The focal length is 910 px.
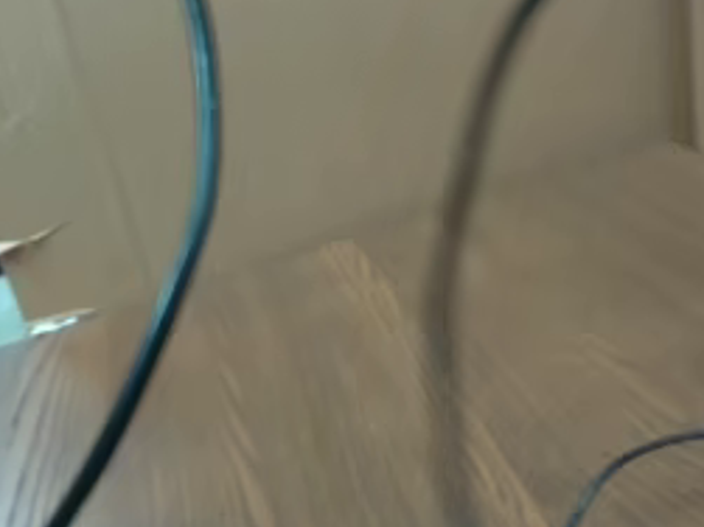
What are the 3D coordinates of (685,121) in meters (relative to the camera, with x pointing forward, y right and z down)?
(1.063, 0.368, -0.157)

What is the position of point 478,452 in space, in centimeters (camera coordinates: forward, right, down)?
(63.7, 8.6, 13.1)

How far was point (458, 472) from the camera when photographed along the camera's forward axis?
0.62 m

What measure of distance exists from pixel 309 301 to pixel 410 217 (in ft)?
0.65

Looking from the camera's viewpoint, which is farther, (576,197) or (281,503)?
(576,197)

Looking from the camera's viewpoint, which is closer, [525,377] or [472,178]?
[525,377]

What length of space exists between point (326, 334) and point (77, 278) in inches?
12.81

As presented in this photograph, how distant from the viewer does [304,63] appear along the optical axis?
0.98 metres

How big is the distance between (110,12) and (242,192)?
237 mm

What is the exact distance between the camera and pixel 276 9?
95.6 cm

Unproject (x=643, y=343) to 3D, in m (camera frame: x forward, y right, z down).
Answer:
(0.722, 0.221, 0.062)

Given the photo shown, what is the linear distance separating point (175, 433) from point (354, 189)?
41.0 centimetres

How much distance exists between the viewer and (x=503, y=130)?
1065mm

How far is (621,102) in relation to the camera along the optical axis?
1.08m

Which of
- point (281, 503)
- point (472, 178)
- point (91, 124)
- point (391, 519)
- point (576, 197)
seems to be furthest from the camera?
point (472, 178)

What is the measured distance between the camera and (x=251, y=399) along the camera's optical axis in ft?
2.52

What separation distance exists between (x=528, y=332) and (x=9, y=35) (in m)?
0.58

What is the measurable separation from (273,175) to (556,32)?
1.140 ft

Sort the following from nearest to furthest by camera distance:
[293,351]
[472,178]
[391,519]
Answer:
[391,519]
[293,351]
[472,178]

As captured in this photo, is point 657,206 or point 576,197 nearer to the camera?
point 657,206

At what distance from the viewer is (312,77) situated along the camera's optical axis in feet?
3.25

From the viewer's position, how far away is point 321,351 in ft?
2.67

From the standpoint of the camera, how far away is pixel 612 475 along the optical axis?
1.935 feet
